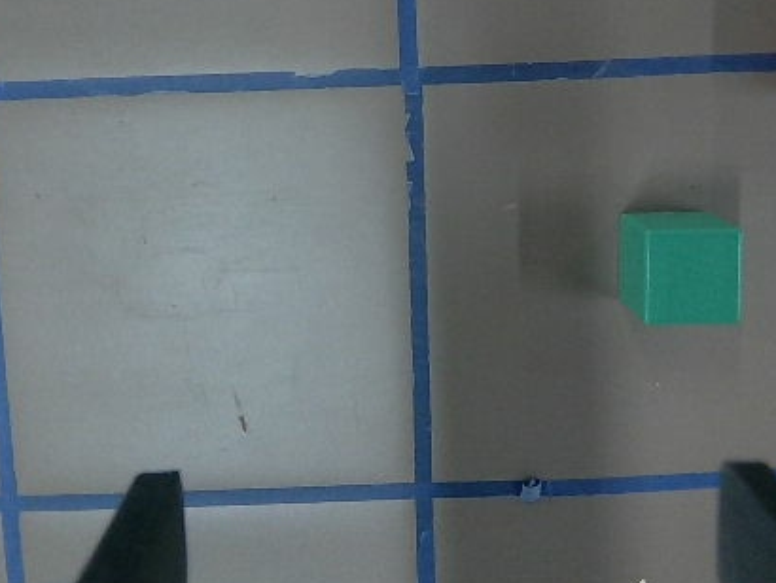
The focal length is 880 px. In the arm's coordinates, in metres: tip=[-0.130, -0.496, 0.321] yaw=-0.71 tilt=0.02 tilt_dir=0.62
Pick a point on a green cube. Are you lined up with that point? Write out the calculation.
Green cube: pixel (680, 258)
Where the gripper would land: (400, 222)
Error right in the picture ~ 0.138 m
Error up in the picture ~ -0.015 m
Picture right, in the arm's axes = (cos(yaw), sin(yaw)) = (cos(-0.71), sin(-0.71)) = (0.758, -0.652)
Picture up, in the arm's axes = (-sin(yaw), cos(yaw)) = (0.652, 0.758)
Move = error right * picture right + error up * picture up = 0.138 * (0.758, -0.652) + (-0.015) * (0.652, 0.758) = (0.095, -0.101) m
Target = tip + move = (-0.130, -0.496) + (0.095, -0.101) = (-0.035, -0.597) m
Length of the move = sqrt(0.095**2 + (-0.101)**2) = 0.139 m
Lined up (within 0.02 m)? 0.139 >= 0.02, so no
